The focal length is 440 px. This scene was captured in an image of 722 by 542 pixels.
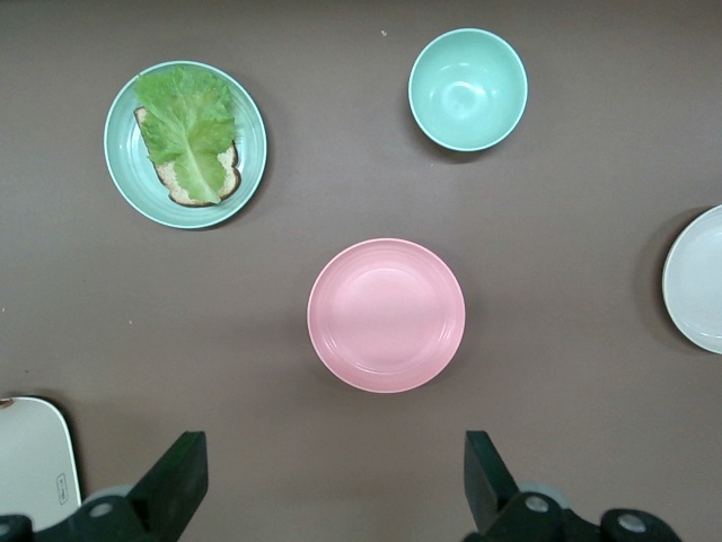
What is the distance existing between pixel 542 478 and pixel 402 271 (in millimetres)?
343

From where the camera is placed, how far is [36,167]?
1.838 ft

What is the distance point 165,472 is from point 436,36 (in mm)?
560

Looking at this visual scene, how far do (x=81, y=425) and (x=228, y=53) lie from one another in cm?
53.3

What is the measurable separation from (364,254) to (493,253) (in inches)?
6.53

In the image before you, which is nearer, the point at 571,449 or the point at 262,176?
the point at 262,176

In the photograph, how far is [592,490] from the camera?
0.592 metres

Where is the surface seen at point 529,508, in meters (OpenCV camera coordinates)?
(0.039, 0.055, 0.102)

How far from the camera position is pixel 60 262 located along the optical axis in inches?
22.56

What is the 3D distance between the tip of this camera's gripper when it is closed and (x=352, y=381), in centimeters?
40.2

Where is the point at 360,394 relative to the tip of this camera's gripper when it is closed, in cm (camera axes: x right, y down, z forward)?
(0.5, 9.7, 42.2)

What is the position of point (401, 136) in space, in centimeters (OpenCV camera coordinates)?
(4.6, -17.5, 54.8)

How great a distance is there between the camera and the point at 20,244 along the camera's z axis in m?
0.571

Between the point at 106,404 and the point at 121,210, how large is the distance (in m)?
0.265

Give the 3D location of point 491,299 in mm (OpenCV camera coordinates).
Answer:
(165, 31, 569)

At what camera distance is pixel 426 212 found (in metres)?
0.559

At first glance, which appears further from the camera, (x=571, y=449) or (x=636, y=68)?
(x=571, y=449)

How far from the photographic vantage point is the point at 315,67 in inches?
21.30

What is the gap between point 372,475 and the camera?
59.7 centimetres

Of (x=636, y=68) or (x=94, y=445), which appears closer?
(x=636, y=68)

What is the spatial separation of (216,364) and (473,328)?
0.345 m

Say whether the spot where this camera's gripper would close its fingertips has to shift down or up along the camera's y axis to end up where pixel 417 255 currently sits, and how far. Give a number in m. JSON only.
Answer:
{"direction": "up", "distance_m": 0.087}

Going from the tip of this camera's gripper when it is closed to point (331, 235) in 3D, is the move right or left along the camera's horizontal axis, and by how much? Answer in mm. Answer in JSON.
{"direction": "left", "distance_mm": 33}

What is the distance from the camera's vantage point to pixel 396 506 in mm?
601

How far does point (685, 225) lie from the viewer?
55.4cm
